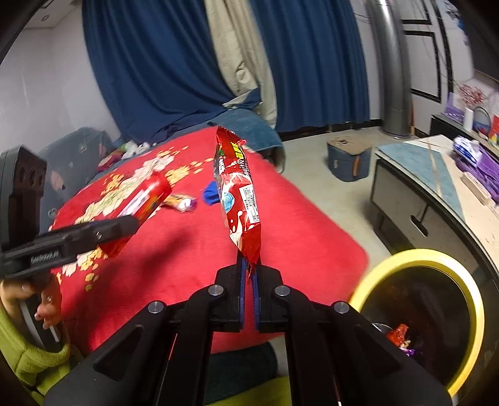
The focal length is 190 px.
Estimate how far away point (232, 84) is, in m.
1.41
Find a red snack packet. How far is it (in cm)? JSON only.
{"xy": [238, 200], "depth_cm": 12.0}
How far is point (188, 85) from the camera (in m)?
1.43
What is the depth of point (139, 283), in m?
0.20
